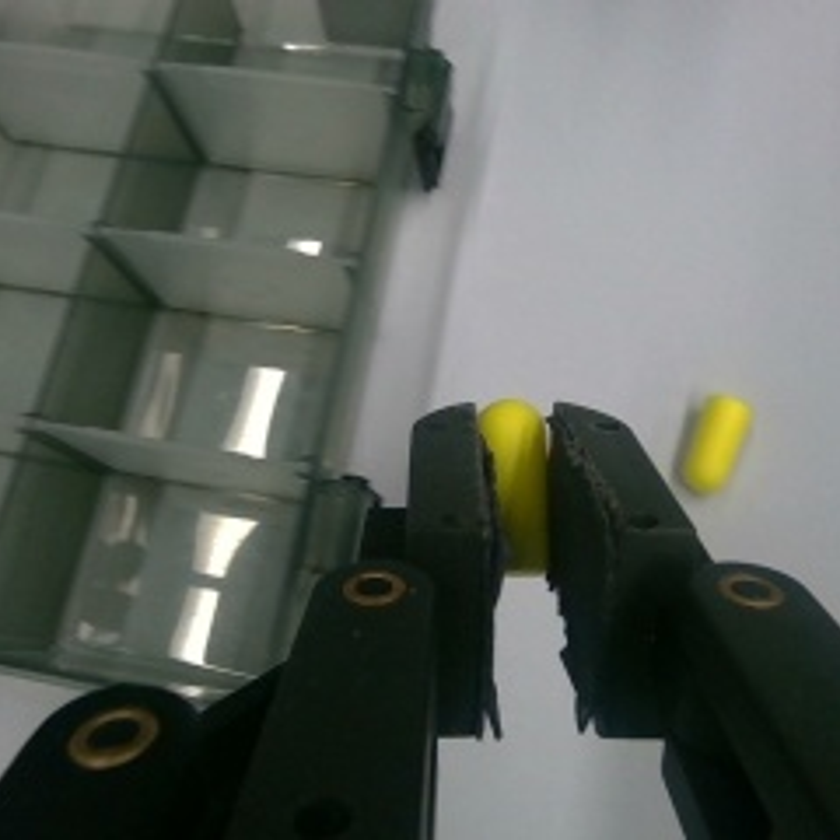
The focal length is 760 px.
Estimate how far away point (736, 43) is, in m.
0.240
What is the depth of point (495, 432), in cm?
9.2
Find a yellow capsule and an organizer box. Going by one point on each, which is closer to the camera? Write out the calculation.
Yellow capsule: pixel (512, 481), depth: about 9.2 cm
Organizer box: pixel (57, 351), depth: about 17.2 cm
Compare the depths: 9.2 < 17.2
Answer: yellow capsule
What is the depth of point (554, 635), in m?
0.191
